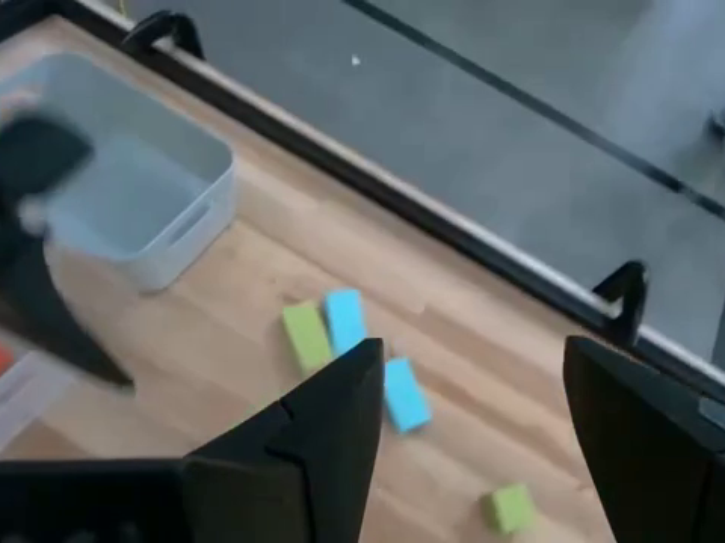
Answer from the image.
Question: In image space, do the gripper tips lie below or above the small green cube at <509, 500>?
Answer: above

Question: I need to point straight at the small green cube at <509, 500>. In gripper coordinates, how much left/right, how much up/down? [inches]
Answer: right by 1.9 inches and down by 9.9 inches

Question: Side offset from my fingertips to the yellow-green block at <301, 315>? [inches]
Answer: left by 5.1 inches

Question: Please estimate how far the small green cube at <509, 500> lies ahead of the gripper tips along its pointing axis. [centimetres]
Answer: about 20.6 centimetres

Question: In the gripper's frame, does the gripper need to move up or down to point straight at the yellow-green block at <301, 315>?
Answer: down

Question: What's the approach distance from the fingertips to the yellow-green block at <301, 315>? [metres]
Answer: about 0.298 metres

